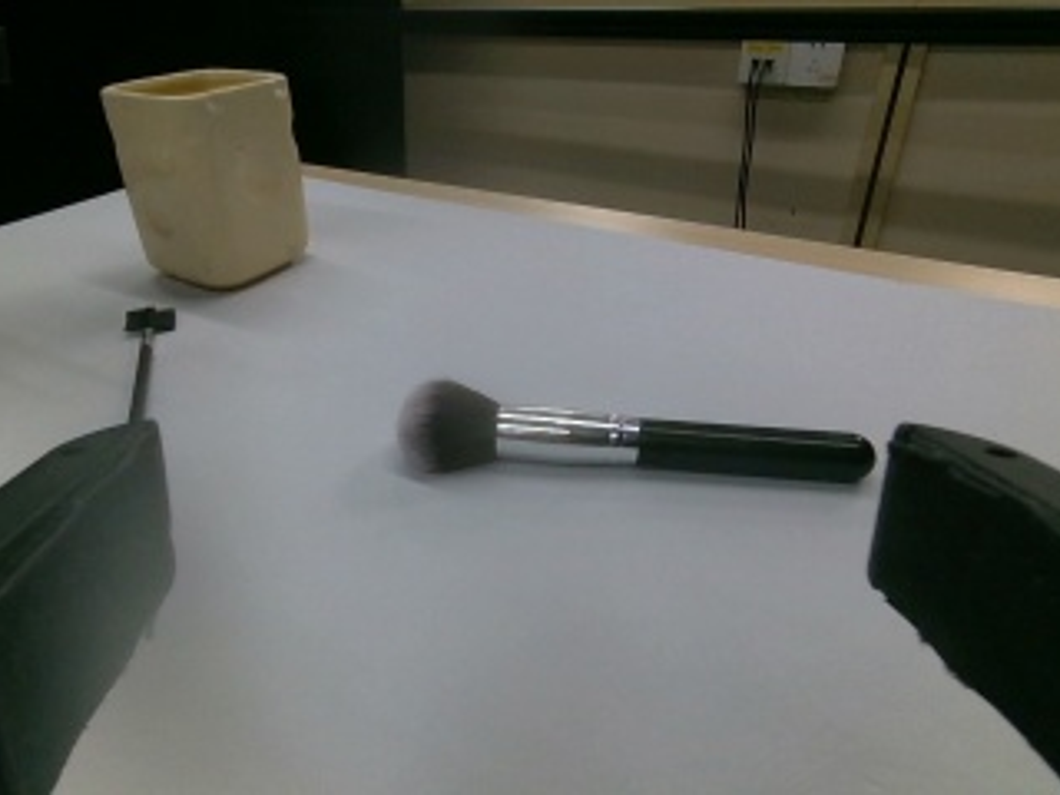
the thin dark brush at pixel [452, 412] real width: 3.3 cm
farther object (the thin dark brush at pixel [452, 412] | the beige cup at pixel [197, 124]): the beige cup
the beige cup at pixel [197, 124] measured width: 9.6 cm
